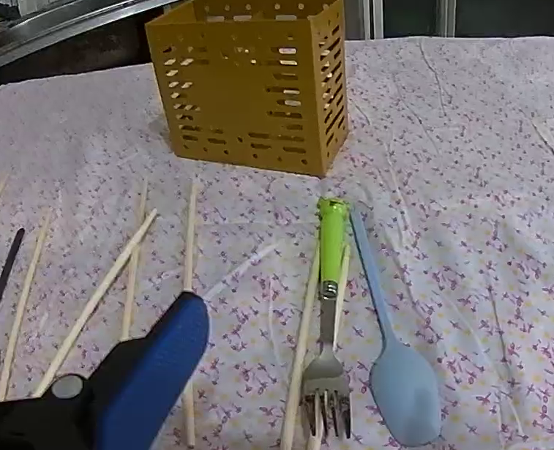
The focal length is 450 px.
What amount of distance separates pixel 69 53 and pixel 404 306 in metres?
1.109

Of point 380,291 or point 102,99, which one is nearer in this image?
point 380,291

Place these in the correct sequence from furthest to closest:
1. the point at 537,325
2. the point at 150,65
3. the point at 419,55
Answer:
the point at 150,65 → the point at 419,55 → the point at 537,325

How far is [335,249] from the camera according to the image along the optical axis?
296 mm

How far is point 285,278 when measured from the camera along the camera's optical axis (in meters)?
0.294

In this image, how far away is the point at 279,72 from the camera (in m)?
0.320

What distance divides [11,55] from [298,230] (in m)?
0.972

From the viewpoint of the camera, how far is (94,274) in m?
0.323

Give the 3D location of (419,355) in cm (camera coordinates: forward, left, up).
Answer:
(22.5, -7.2, -7.1)

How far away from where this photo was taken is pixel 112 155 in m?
0.441

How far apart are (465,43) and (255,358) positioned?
0.489 meters

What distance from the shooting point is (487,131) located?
0.374 metres

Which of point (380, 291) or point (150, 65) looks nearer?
point (380, 291)

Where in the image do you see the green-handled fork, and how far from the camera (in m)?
(328, 339), 0.253 m

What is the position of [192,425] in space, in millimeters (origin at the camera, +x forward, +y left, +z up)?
(226, 51, -108)

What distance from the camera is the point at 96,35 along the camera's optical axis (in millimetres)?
1046

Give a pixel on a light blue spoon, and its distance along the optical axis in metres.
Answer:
[398, 353], 0.230 metres

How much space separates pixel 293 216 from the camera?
0.337 m

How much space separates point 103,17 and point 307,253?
94.1 cm

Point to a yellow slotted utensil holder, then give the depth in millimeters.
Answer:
(253, 90), 340 millimeters
